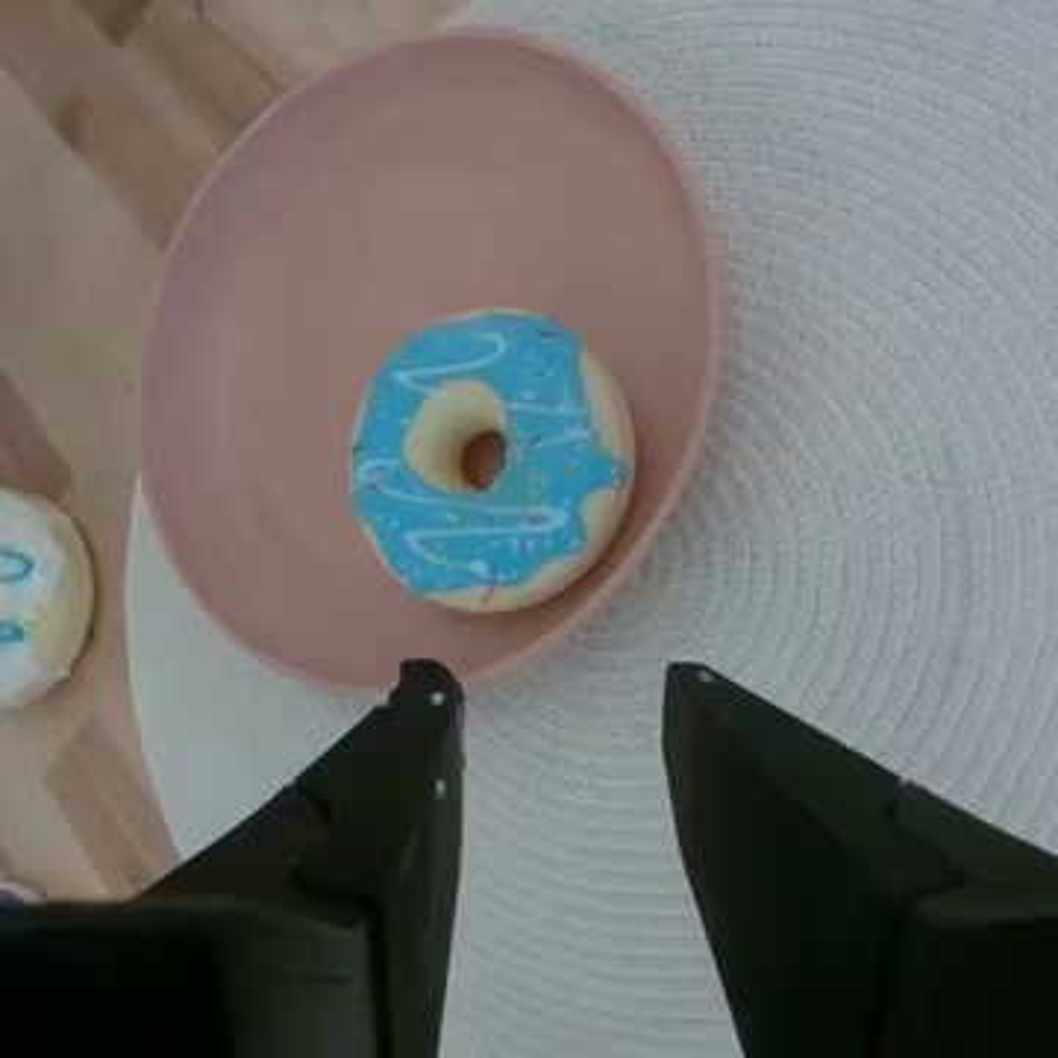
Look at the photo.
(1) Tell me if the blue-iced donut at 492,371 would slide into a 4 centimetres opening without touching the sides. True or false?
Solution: False.
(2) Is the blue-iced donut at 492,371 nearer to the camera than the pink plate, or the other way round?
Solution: The blue-iced donut.
